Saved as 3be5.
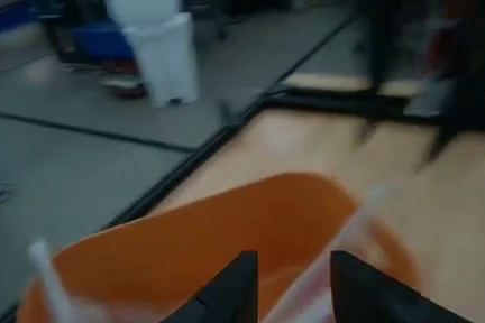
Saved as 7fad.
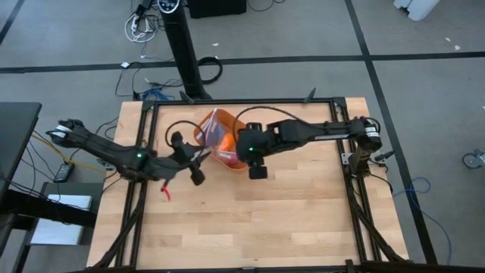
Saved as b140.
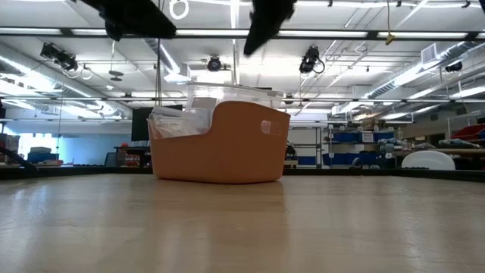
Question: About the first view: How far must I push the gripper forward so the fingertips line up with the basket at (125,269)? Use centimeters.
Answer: For the fingertips to be even with the basket at (125,269), the arm must advance 19.8 cm.

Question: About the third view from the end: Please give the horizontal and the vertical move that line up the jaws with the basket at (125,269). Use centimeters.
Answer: To center the basket at (125,269) on the tool axis, the gripper moves 13.7 cm left and 11.6 cm down.

